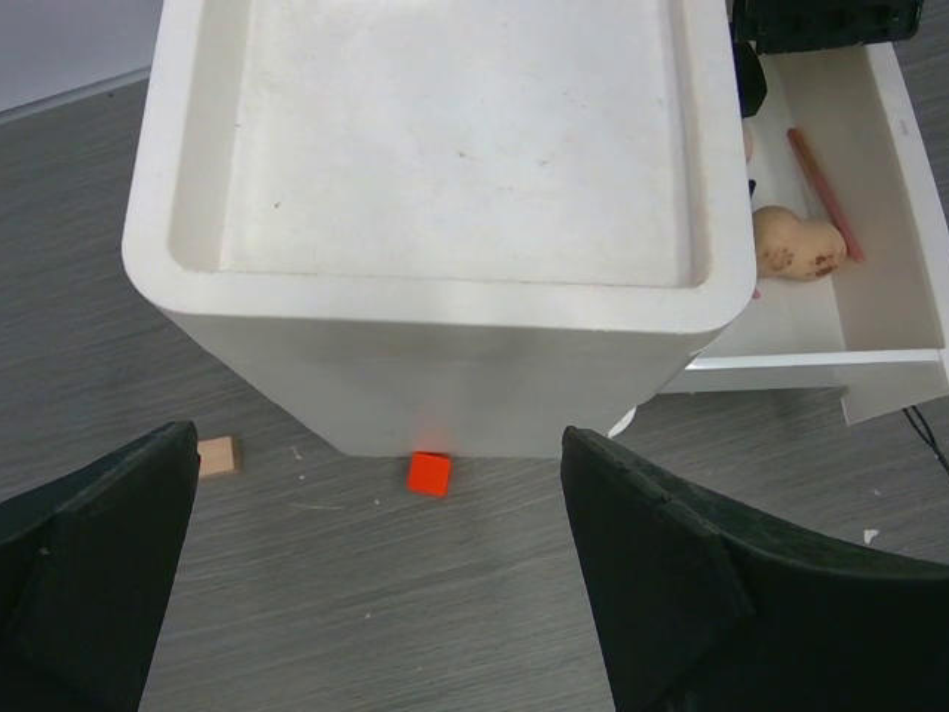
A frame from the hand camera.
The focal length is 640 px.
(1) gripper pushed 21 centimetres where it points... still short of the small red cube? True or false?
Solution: false
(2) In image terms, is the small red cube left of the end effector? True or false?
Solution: false
